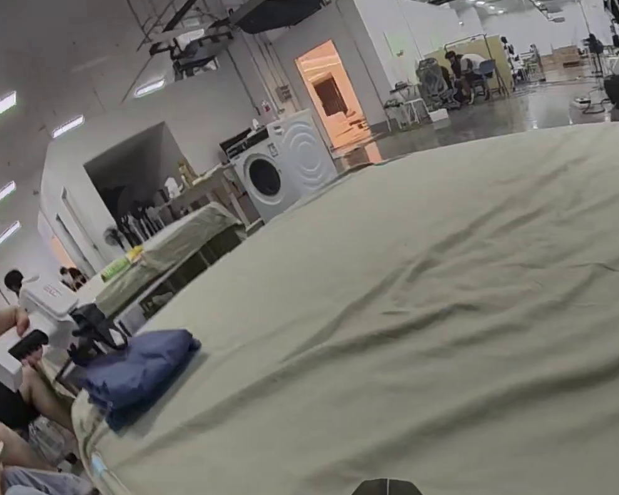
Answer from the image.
Along the camera's viewing axis, the spot at (240, 407) is 32.8 centimetres out.
Of the pair the spot at (439, 261) and the spot at (574, 384), the one farther out is the spot at (439, 261).
The camera sees the spot at (491, 161) at a depth of 69.4 centimetres.
The 3D distance between the spot at (574, 384) and the spot at (456, 447) comes to 8.9 centimetres.
Of the spot at (456, 447) and the spot at (106, 179), the camera is farther from the spot at (106, 179).
From the look of it, the spot at (440, 93) is 611.7 centimetres from the camera.
